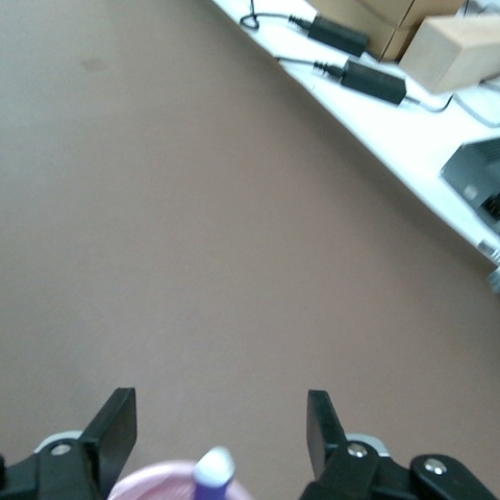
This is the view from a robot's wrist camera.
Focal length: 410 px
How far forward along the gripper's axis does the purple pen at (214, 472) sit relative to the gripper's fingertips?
about 5.4 centimeters
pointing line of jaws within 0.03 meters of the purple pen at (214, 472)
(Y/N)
N
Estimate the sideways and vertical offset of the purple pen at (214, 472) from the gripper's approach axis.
left 0.8 centimeters, then down 6.4 centimeters
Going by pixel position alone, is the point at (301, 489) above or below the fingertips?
below
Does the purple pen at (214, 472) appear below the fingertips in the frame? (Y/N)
Y
